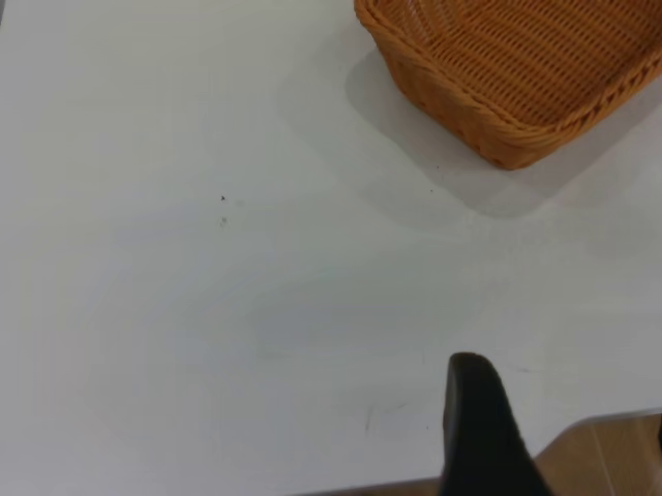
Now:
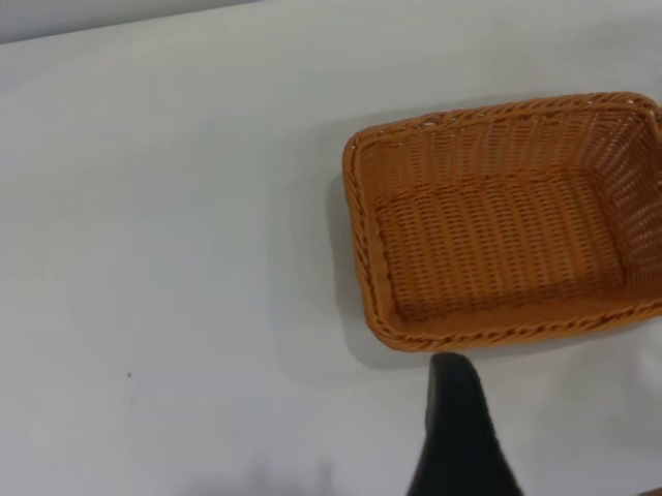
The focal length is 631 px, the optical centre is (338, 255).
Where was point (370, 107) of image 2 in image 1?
out of view
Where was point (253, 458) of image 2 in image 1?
[351, 289]
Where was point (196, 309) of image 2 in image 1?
[302, 141]
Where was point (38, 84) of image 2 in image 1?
out of view
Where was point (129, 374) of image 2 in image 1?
[226, 196]
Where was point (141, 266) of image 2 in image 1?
[250, 99]
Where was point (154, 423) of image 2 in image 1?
[246, 244]
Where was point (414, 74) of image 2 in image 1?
out of view
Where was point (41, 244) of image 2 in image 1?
[155, 75]
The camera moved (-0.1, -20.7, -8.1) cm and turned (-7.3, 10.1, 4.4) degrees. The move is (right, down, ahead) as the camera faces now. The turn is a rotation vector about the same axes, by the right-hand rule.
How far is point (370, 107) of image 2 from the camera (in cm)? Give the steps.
Match in image 1: out of view, so can't triangulate
Depth ~ 66.8 cm
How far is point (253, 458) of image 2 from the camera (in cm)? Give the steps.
Match in image 1: (351, 289)
Lens distortion: small
Without the rotation = (351, 289) rotated by (7.3, -10.1, -4.4) degrees = (238, 211)
Shift in y = 211 - 458 = -247 px
Pixels from centre = 211 - 255 = -44 px
Depth = (focal length * move down - pixels from centre * move ahead) / shift = (631 * (-20.7) - (-44) * (-8.1)) / (-247) = (-13061.7 - 356.4) / (-247) = -13418.1 / (-247) = 54.3 cm
